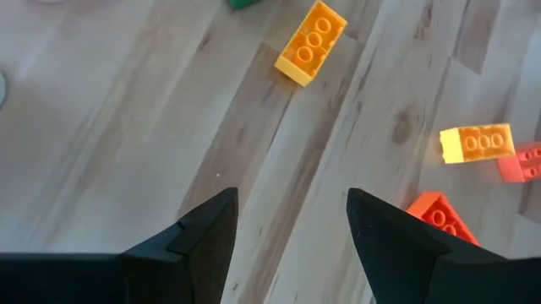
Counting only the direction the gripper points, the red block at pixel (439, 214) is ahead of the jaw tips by eleven centimetres.
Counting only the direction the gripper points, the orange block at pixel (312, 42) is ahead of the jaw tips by fifteen centimetres.
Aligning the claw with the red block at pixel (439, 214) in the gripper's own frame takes thirteen centimetres right and seven centimetres down.
